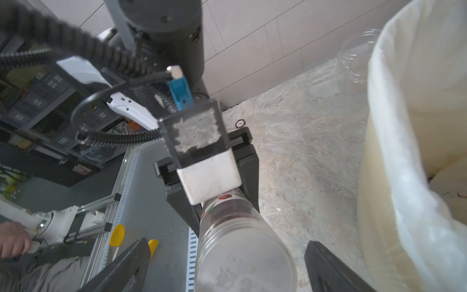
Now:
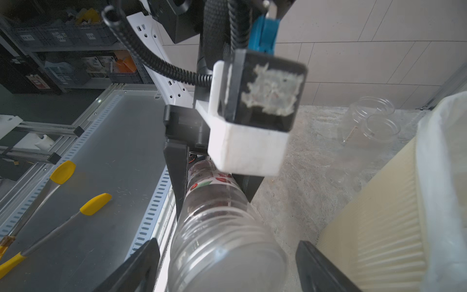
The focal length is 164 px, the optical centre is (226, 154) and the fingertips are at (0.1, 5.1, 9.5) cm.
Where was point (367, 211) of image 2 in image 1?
[373, 161]
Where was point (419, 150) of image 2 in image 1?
[370, 91]
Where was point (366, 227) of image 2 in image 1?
[377, 178]
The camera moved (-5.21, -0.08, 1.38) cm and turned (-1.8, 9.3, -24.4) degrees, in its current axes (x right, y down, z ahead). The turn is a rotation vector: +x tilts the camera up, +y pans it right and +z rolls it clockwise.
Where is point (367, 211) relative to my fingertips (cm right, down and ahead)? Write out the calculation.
Match in image 1: (373, 161)
Lens distortion: small
Corrected for the turn = (373, 161) rotated by (1.8, -9.3, 24.4) degrees = (318, 203)
Parallax in x = 318 − 367 = -49 px
Pixels from centre = 318 − 226 = 92 px
Depth = (focal length × move right − pixels from centre × move ahead) / parallax = (164 × (-5.21) − 92 × 1.38) / (-49) = (-854.44 − 126.96) / (-49) = -981.4 / (-49) = 20.0 cm
Right of the camera ≈ 17.3 cm
Down from the camera ≈ 6.4 cm
From the fingertips = (right, down, depth) − fingertips = (17.3, 6.4, 20.0) − (0.1, 5.1, 9.5) = (17.2, 1.3, 10.5) cm
Would the fingertips close on that exact spot? no
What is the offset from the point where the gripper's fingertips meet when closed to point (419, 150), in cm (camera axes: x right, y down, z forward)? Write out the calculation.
Match in image 1: (370, 91)
Lens distortion: small
Corrected for the turn = (370, 91) rotated by (1.8, -9.3, 24.4) degrees = (342, 146)
Parallax in x = 342 − 419 = -77 px
Pixels from centre = 342 − 226 = 116 px
Depth = (focal length × move right − pixels from centre × move ahead) / parallax = (164 × (-5.21) − 116 × 1.38) / (-77) = (-854.44 − 160.08) / (-77) = -1014.52 / (-77) = 13.2 cm
Right of the camera = (x − centre x) × depth / focal length = (419 − 226) × 13.2 / 164 = 15.5 cm
Down from the camera = (y − centre y) × depth / focal length = (150 − 154) × 13.2 / 164 = -0.3 cm
From the fingertips = (right, down, depth) − fingertips = (15.5, -0.3, 13.2) − (0.1, 5.1, 9.5) = (15.4, -5.4, 3.7) cm
Would the fingertips close on that exact spot? no
